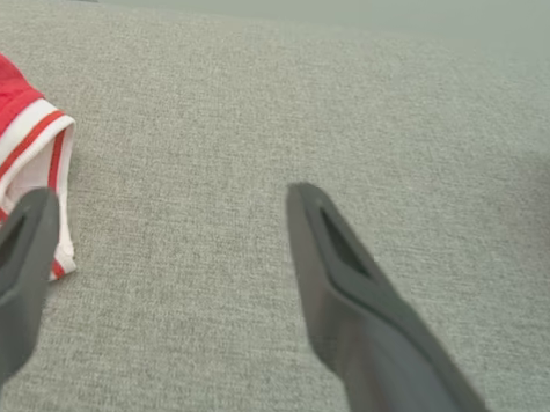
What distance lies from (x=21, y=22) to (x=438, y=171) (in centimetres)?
25.9

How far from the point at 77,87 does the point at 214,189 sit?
0.326ft

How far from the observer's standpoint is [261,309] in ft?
0.68

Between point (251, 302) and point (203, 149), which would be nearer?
point (251, 302)

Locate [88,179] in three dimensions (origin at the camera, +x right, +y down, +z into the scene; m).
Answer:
(-0.078, -0.010, 0.230)

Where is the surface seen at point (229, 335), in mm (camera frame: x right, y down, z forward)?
(-16, 43, 195)

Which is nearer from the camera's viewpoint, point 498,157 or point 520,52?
point 498,157

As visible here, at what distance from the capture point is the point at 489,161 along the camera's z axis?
0.31 m

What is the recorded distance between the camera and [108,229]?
8.41 inches

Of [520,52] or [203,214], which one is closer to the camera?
[203,214]

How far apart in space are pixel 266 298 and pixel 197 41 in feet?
0.69

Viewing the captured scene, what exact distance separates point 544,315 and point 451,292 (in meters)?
0.03

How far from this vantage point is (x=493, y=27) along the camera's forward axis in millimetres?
774

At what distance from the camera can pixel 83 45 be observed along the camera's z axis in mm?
321

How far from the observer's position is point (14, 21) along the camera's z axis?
0.34 meters

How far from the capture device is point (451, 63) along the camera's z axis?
39.9 centimetres

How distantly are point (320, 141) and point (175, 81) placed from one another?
0.279ft

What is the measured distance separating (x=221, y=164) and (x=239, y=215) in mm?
32

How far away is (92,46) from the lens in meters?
0.32

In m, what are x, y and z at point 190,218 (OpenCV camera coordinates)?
(-0.034, 0.005, 0.228)

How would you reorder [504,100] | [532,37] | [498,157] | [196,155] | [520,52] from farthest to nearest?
[532,37], [520,52], [504,100], [498,157], [196,155]

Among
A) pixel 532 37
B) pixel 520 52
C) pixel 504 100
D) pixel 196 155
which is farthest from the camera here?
pixel 532 37

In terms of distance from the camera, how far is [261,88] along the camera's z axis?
0.32 m
